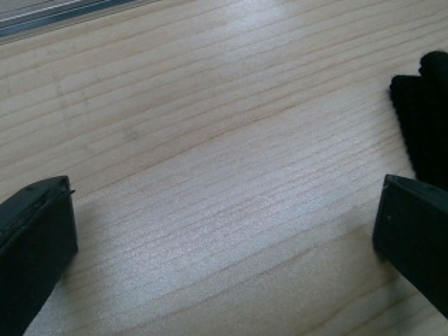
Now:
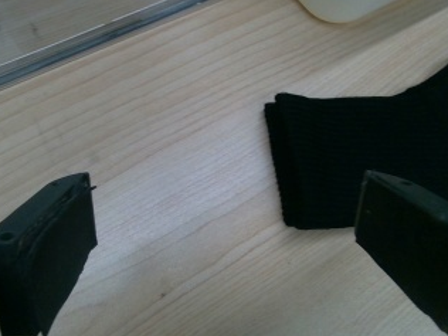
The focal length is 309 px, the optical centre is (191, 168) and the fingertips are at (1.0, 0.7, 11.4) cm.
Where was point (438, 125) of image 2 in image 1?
out of view
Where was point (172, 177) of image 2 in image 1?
[248, 172]
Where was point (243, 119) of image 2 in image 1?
[356, 99]
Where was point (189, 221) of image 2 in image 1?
[277, 244]
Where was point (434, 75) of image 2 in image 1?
out of view
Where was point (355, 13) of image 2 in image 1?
out of view
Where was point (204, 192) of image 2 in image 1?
[301, 198]
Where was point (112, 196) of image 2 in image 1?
[152, 191]
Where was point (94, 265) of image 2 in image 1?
[110, 303]
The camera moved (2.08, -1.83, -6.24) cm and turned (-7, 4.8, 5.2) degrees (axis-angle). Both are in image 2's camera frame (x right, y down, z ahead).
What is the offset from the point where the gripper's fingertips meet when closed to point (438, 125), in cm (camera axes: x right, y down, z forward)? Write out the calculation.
In image 1: out of view, so can't triangulate
Estimated depth ≈ 18.5 cm
Right of the camera ≈ 15.0 cm
Down from the camera ≈ -2.6 cm
Offset = (right, down, depth) - fingertips = (15.0, -2.6, 18.5) - (1.0, 0.7, 11.4) = (14.0, -3.3, 7.1) cm
Between the fingers? no
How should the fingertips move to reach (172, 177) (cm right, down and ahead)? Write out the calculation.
In image 1: (248, 172)
Lens distortion: small
Corrected for the turn = (248, 172) rotated by (7, -4.8, -5.2) degrees = (220, 130)
Parallax in x = 220 - 172 = 48 px
Pixels from centre = 220 - 191 = 29 px
Depth = (focal length * move right - pixels from centre * move ahead) / parallax = (309 * 2.08 - 29 * (-6.24)) / 48 = (642.72 - (-180.96)) / 48 = 823.68 / 48 = 17.2 cm
Right of the camera = (x - centre x) * depth / focal length = (172 - 191) * 17.2 / 309 = -1.1 cm
Down from the camera = (y - centre y) * depth / focal length = (177 - 168) * 17.2 / 309 = 0.5 cm
Offset = (right, down, depth) - fingertips = (-1.1, 0.5, 17.2) - (1.0, 0.7, 11.4) = (-2.1, -0.2, 5.8) cm
Between the fingers? no
